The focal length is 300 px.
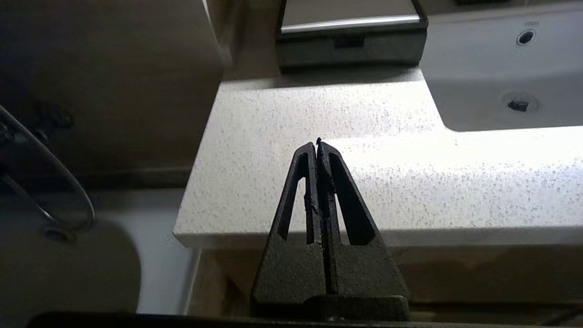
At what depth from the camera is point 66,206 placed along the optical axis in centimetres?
68.6

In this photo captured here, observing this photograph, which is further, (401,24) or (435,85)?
(435,85)

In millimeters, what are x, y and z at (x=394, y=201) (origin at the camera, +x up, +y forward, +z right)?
(-33, 302, 104)

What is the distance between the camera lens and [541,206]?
0.274m

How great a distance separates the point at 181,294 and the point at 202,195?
267 millimetres

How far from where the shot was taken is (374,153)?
1.135 ft

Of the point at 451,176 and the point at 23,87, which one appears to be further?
the point at 23,87

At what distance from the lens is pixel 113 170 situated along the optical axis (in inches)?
28.91

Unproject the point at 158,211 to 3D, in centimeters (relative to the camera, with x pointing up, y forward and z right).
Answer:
(-9.1, 63.2, -28.3)

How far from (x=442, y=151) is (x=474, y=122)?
302 millimetres

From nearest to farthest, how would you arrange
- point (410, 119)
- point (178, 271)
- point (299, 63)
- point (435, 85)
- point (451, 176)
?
point (451, 176) < point (410, 119) < point (299, 63) < point (178, 271) < point (435, 85)

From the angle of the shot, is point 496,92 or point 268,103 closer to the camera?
point 268,103

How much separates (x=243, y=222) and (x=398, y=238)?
0.516 ft

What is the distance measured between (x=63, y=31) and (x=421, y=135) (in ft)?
1.805

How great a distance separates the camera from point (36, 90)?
1.820ft

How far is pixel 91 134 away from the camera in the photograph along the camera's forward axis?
2.096ft

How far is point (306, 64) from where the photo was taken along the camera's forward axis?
0.457 metres

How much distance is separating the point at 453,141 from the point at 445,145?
11mm

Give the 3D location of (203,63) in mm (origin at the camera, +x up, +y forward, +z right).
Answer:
(175, 494, -146)

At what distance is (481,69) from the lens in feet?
2.015

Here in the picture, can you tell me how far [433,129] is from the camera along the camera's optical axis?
36.2 centimetres

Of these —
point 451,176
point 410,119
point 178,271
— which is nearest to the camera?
point 451,176

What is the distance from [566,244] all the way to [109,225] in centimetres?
74.7
